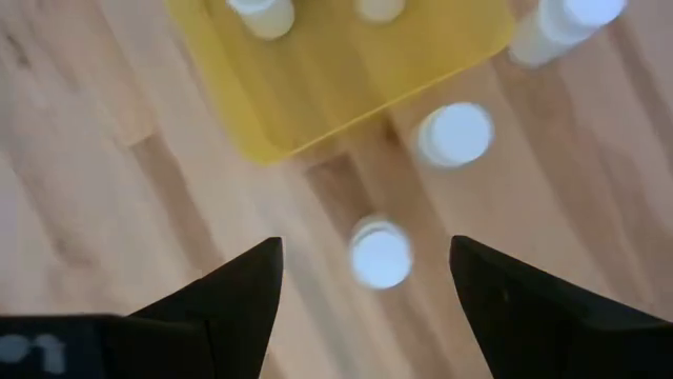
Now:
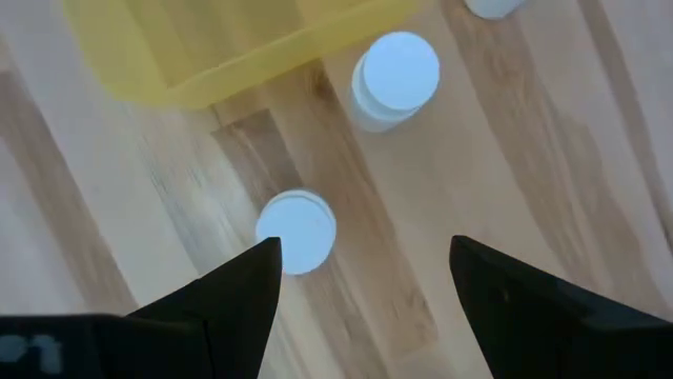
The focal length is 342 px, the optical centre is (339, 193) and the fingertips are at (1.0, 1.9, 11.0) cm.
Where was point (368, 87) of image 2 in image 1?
[434, 143]
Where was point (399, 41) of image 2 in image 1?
[456, 114]
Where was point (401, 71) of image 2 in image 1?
[460, 134]
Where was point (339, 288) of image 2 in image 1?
[407, 299]
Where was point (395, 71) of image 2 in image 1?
[456, 134]
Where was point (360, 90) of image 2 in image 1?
[426, 143]
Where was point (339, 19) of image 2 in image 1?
[411, 97]
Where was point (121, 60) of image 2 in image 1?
[243, 129]
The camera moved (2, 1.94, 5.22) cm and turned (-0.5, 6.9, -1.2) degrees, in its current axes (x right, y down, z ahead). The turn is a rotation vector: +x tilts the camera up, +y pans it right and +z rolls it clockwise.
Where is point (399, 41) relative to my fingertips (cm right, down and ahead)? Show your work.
In image 1: (456, 114)
Lens distortion: small
Without the rotation = (456, 114) rotated by (0.5, -6.9, 1.2) degrees = (413, 115)
Shift in y = 115 - 41 = 74 px
Pixels from centre = 115 - 193 = -78 px
Depth = (focal length × move down - pixels from centre × move ahead) / shift = (342 × 1.94 - (-78) × 5.22) / 74 = (663.48 - (-407.16)) / 74 = 1070.64 / 74 = 14.5 cm
Right of the camera = (x - centre x) × depth / focal length = (399 - 339) × 14.5 / 342 = 2.5 cm
Down from the camera = (y - centre y) × depth / focal length = (41 - 193) × 14.5 / 342 = -6.4 cm
From the fingertips = (right, down, depth) - fingertips = (2.5, -6.4, 14.5) - (1.0, 1.9, 11.0) = (1.5, -8.3, 3.5) cm
Would the fingertips close on that exact spot? no
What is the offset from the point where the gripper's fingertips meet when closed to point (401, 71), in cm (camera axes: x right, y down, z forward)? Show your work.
In image 1: (460, 134)
Lens distortion: small
Without the rotation = (460, 134) rotated by (0.5, -6.9, 1.2) degrees = (417, 135)
Shift in y = 135 - 71 = 64 px
Pixels from centre = 135 - 193 = -58 px
Depth = (focal length × move down - pixels from centre × move ahead) / shift = (342 × 1.94 - (-58) × 5.22) / 64 = (663.48 - (-302.76)) / 64 = 966.24 / 64 = 15.1 cm
Right of the camera = (x - centre x) × depth / focal length = (401 - 339) × 15.1 / 342 = 2.7 cm
Down from the camera = (y - centre y) × depth / focal length = (71 - 193) × 15.1 / 342 = -5.4 cm
From the fingertips = (right, down, depth) - fingertips = (2.7, -5.4, 15.1) - (1.0, 1.9, 11.0) = (1.7, -7.3, 4.1) cm
Would the fingertips close on that exact spot? no
